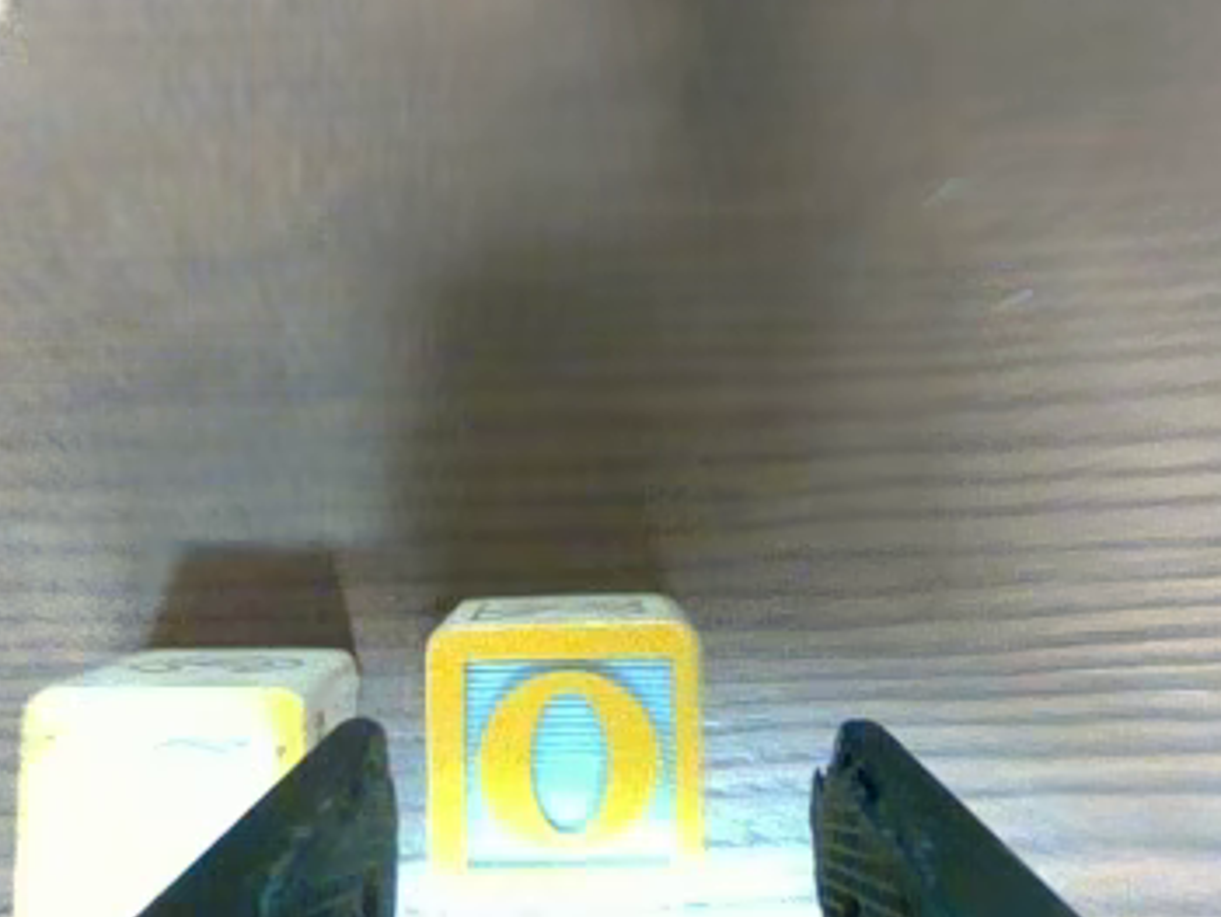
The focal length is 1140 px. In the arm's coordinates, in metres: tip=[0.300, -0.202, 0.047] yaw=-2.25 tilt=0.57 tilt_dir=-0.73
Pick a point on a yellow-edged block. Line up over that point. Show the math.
Yellow-edged block: pixel (566, 671)
Where the gripper would land: (577, 727)
Offset right in the image ~ -0.001 m
Offset up in the image ~ 0.006 m
Image right, in the arm's axes = (cos(yaw), sin(yaw)) = (cos(-2.25), sin(-2.25)) = (-0.628, -0.778)
Image up, in the arm's axes = (-sin(yaw), cos(yaw)) = (0.778, -0.628)
Move = offset right * image right + offset up * image up = -0.001 * (-0.628, -0.778) + 0.006 * (0.778, -0.628) = (0.005, -0.003) m
Goal = tip + move = (0.300, -0.202) + (0.005, -0.003) = (0.305, -0.205) m
Length of the move = sqrt(0.005**2 + (-0.003)**2) = 0.006 m
Lined up before the move (within 0.02 m)? 0.006 < 0.02, so yes
